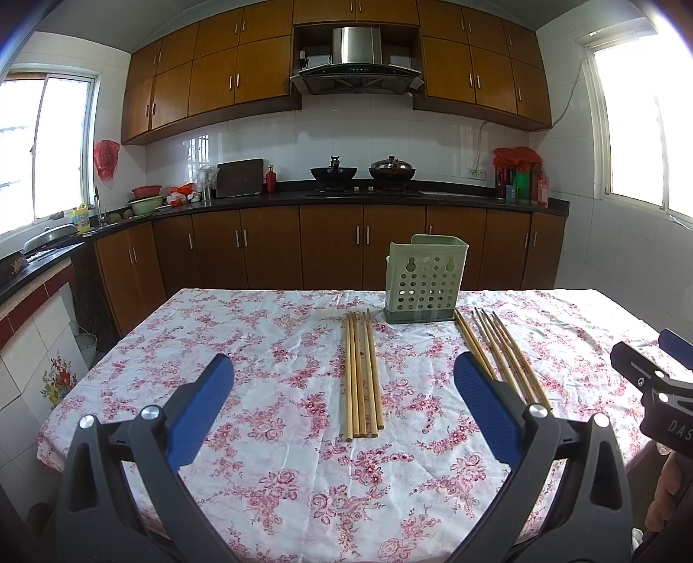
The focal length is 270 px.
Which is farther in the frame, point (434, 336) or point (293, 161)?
point (293, 161)

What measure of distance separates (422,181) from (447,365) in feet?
6.387

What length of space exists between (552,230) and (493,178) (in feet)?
2.361

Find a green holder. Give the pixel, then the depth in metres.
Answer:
(427, 279), 0.431 metres

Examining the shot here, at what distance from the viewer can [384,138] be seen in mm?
1877

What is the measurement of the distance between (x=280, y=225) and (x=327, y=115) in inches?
40.94

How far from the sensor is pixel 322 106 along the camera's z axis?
1.792 meters

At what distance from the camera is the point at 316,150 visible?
1.924 metres

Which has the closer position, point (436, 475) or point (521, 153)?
point (436, 475)

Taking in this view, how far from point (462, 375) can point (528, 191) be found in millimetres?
2301

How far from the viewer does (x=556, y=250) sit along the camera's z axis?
1555 millimetres

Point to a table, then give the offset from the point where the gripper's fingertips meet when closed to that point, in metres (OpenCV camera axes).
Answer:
(269,477), offset (-0.071, 0.147, 0.062)

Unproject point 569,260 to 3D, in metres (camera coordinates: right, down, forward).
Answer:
(1.691, -0.163, 1.471)

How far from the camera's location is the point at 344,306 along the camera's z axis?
0.522 m

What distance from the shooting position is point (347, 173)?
5.407ft

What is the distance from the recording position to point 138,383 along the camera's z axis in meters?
0.279

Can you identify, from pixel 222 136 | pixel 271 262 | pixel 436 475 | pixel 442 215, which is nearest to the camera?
pixel 436 475

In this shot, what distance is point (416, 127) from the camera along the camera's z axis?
1.830 meters

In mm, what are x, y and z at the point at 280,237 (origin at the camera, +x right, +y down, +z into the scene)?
(-400, -277, 1603)
